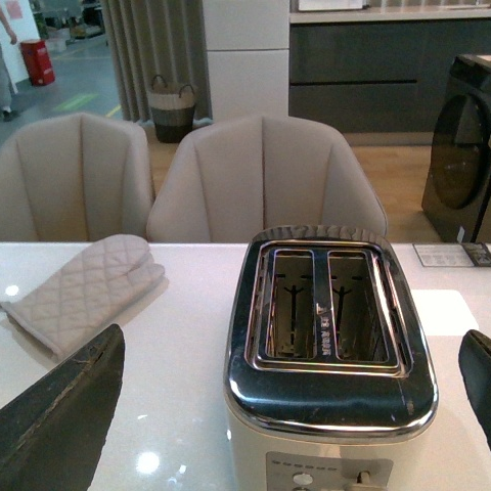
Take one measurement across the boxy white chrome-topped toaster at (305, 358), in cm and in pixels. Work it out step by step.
Actual size ≈ 14.9 cm
Edges: (226, 358), (430, 358)
Apparent size = 430 − 226 = 204 px
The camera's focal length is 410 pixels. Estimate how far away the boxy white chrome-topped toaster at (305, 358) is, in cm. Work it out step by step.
Depth = focal length × actual size ÷ apparent size = 410 × 14.9 ÷ 204 = 29.9 cm
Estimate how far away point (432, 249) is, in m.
0.753
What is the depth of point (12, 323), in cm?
60.4
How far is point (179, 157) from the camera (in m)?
0.872
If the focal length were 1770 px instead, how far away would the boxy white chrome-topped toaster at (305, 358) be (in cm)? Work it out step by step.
Depth = focal length × actual size ÷ apparent size = 1770 × 14.9 ÷ 204 = 129.3 cm
